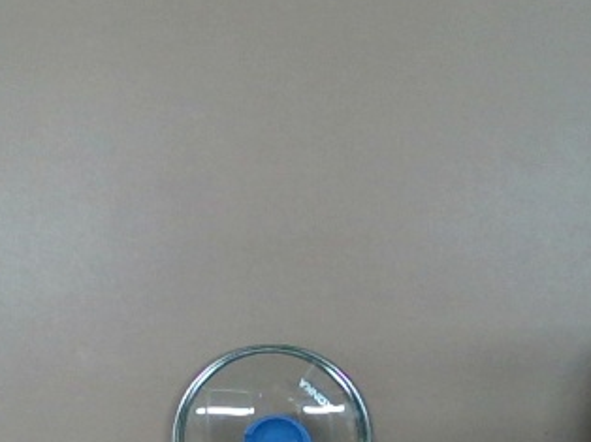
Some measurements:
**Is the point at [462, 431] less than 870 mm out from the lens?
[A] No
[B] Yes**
B

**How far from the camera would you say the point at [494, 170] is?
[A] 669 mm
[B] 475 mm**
A

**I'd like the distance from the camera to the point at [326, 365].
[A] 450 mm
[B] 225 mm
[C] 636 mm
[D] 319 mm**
C

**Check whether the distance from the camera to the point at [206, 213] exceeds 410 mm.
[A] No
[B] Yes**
B

